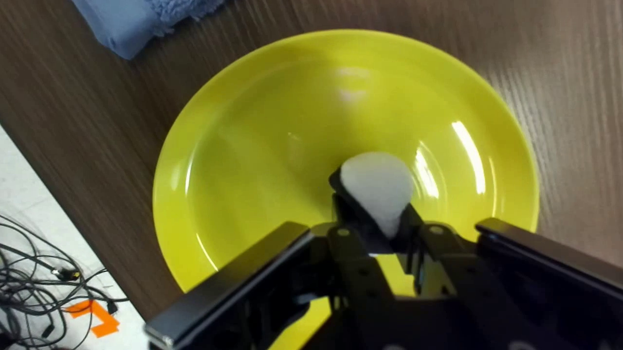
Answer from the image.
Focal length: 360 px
[request] distance camera pixel (56, 78)
Reply in plain English.
[reply] Pixel (56, 78) sits 18.0 cm from the camera.
[request] how far pixel (56, 78) from pixel (595, 80)
Reply in plain English.
[reply] From pixel (56, 78) to pixel (595, 80) it is 25.9 cm.
[request] camera to pixel (507, 17) distance pls
Reply in plain English.
[reply] The distance from the camera to pixel (507, 17) is 15.7 cm.
[request] Estimate the camera's range to pixel (457, 259). Reply in plain English.
[reply] The camera sees pixel (457, 259) at a depth of 10.5 cm.
[request] Tell me the distance from the viewpoint to pixel (285, 111). Reply in plain English.
[reply] The depth of pixel (285, 111) is 17.7 cm.
